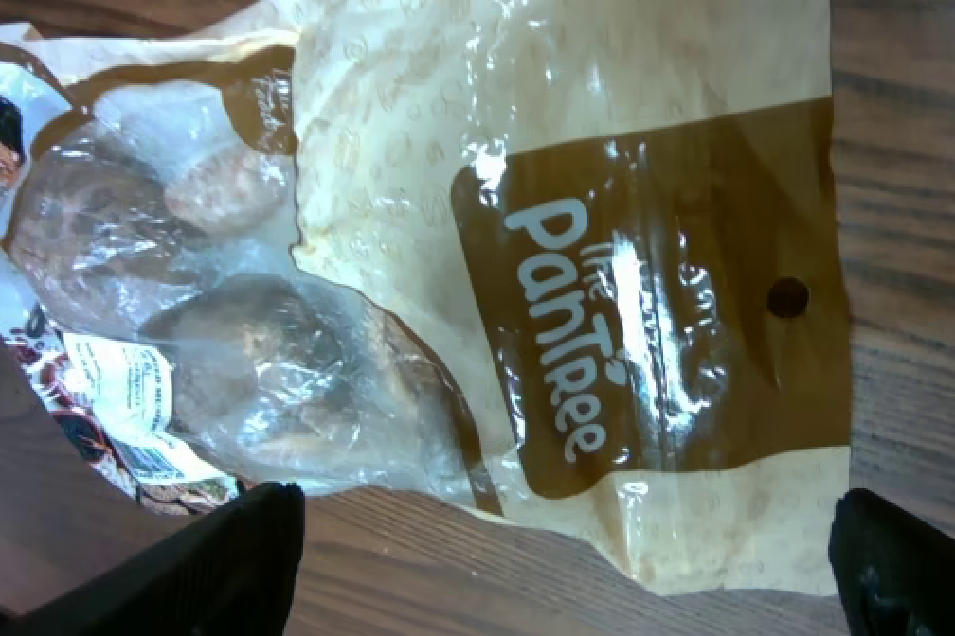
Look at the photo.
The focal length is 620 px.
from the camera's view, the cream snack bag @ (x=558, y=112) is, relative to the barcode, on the right.
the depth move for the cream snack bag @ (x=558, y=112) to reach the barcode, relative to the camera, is farther
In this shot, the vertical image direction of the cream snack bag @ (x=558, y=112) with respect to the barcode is up.
